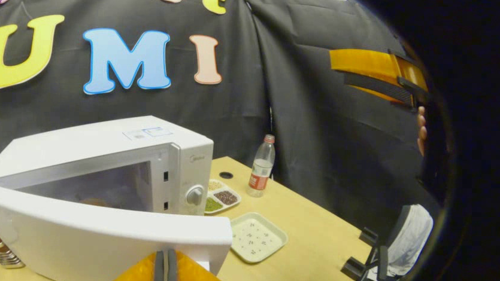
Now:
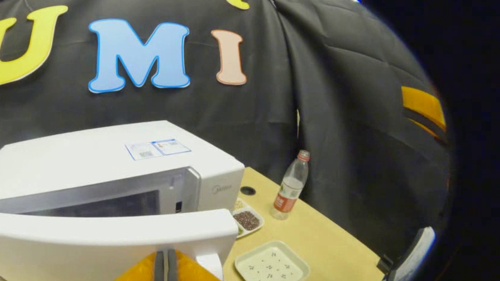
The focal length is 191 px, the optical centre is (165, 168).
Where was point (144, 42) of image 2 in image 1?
[130, 49]
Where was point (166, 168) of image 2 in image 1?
[154, 144]
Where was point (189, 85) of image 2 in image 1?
[170, 86]
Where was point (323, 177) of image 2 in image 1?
[296, 163]
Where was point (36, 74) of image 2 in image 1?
[37, 78]
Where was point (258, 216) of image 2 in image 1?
[236, 194]
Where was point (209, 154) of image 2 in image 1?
[187, 135]
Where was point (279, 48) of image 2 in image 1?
[253, 48]
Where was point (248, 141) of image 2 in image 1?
[225, 134]
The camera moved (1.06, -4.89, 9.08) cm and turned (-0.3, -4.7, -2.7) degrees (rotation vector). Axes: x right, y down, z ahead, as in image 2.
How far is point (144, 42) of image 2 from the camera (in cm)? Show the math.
Same point in image 1: (130, 49)
Lens distortion: too large to triangulate
Depth by eye ≈ 50.7 cm
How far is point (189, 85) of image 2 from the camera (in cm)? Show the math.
Same point in image 1: (170, 86)
Lens distortion: too large to triangulate
Depth by eye ≈ 64.5 cm
